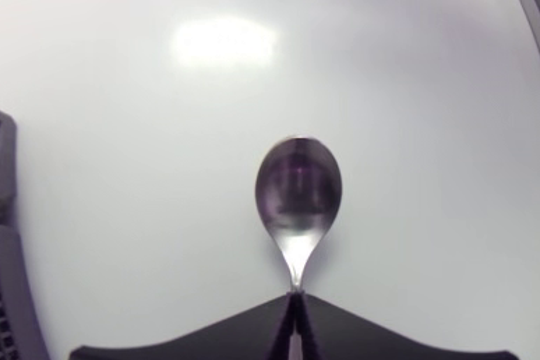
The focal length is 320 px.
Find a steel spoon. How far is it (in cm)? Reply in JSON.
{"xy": [297, 193], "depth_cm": 10.2}
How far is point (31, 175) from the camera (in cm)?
11.9
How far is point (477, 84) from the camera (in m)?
0.144
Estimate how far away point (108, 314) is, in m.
0.122
